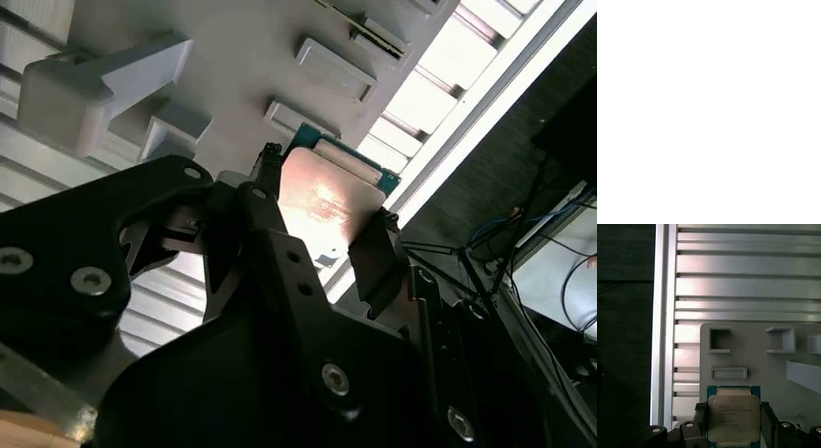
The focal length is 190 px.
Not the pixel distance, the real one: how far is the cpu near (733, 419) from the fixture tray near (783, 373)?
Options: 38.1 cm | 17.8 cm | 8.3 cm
17.8 cm

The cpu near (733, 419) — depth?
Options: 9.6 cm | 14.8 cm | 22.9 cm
14.8 cm

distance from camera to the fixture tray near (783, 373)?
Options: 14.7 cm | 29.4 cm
29.4 cm

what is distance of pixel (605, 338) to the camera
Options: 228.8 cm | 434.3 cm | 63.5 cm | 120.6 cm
120.6 cm

